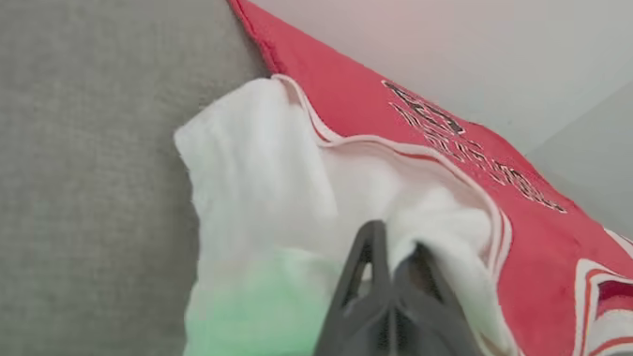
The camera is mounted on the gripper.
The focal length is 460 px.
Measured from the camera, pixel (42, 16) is 22.4 cm away.
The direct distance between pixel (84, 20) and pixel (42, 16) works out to 1.8 cm.
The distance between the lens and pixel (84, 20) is 23.7 cm.
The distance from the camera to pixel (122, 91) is 21.9 cm.
